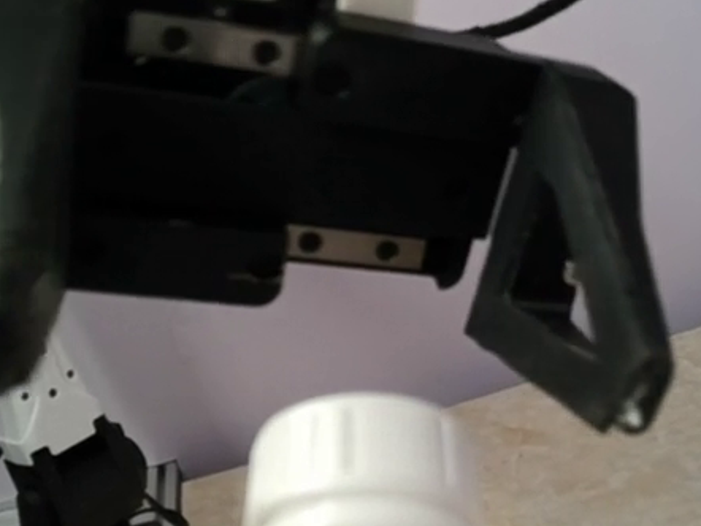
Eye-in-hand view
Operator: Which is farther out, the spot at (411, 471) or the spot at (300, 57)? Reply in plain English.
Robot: Between the spot at (411, 471) and the spot at (300, 57), the one lying at greater depth is the spot at (300, 57).
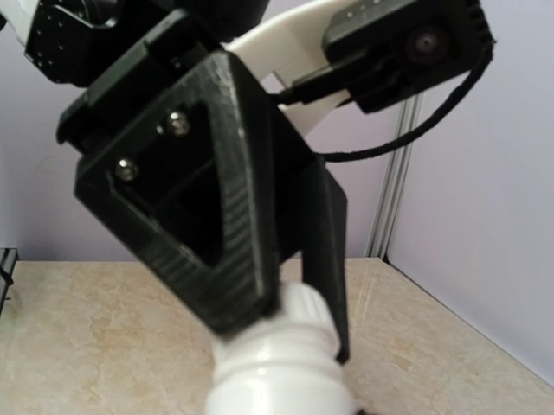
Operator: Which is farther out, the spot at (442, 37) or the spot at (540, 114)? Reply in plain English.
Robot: Between the spot at (442, 37) and the spot at (540, 114), the one lying at greater depth is the spot at (540, 114).
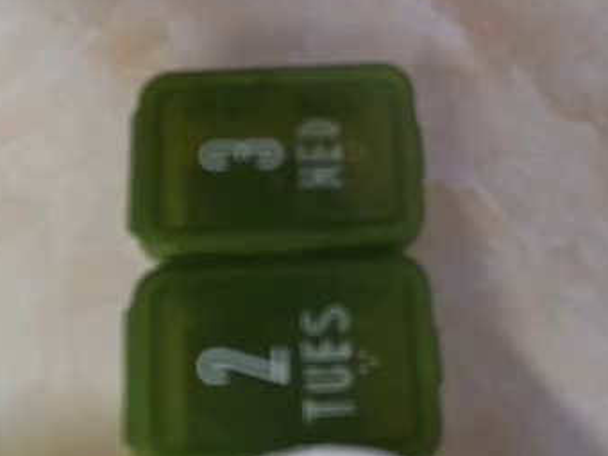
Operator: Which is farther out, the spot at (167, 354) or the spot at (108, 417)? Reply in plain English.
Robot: Between the spot at (167, 354) and the spot at (108, 417), the one lying at greater depth is the spot at (108, 417).
